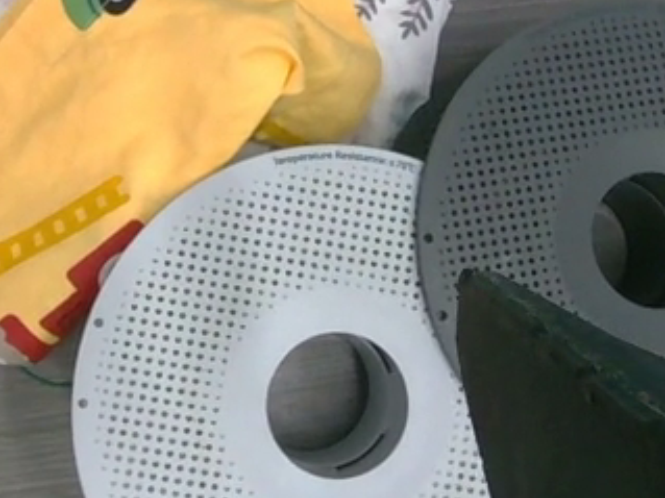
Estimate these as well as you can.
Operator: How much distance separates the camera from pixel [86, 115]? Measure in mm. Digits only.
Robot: 344
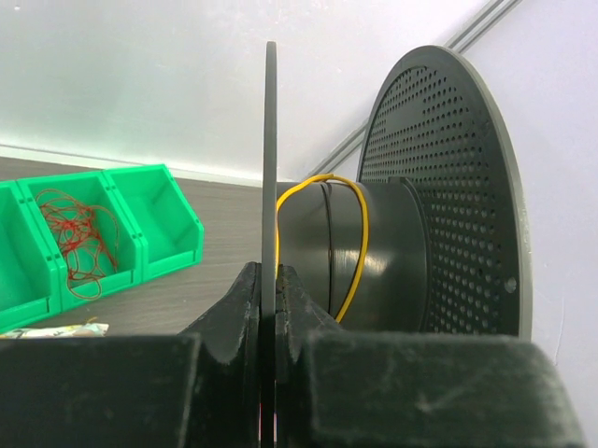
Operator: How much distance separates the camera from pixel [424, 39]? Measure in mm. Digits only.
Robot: 807
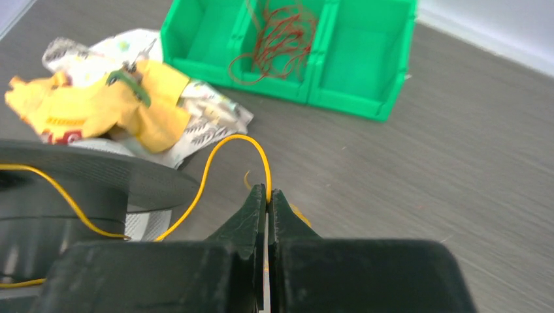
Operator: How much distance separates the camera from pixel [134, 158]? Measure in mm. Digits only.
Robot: 161
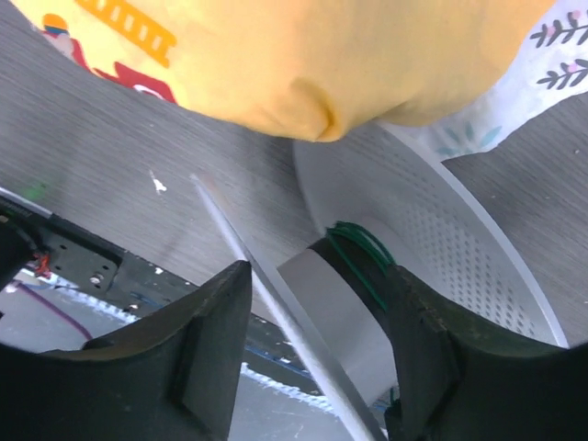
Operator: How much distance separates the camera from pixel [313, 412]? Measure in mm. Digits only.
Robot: 546
